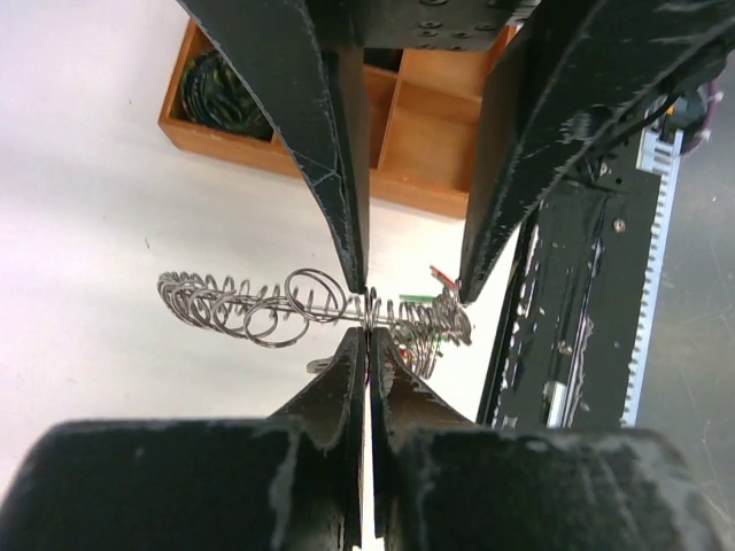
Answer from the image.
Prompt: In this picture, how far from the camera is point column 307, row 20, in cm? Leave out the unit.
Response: 6.7

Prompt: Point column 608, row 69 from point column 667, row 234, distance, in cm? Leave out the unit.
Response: 42.2

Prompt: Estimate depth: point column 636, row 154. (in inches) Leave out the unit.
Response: 16.5

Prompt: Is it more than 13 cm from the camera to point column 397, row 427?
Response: nope

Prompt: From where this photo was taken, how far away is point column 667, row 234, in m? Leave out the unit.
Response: 0.419

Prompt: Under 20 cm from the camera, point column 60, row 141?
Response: nope

